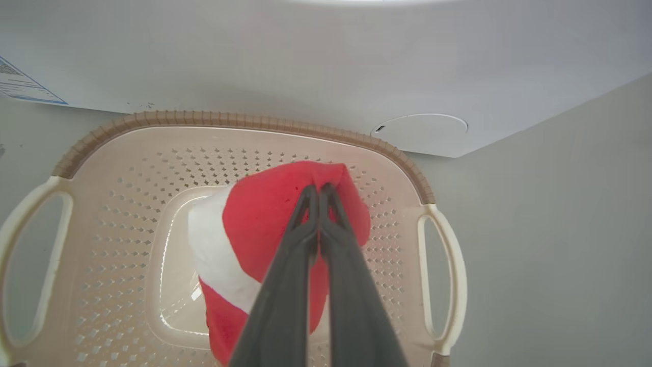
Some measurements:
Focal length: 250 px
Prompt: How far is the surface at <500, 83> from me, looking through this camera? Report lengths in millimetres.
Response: 210 millimetres

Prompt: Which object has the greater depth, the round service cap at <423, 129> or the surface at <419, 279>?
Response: the round service cap at <423, 129>

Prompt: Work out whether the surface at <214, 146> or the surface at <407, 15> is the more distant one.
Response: the surface at <214, 146>

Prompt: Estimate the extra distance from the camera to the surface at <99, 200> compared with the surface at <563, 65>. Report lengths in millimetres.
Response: 30 millimetres

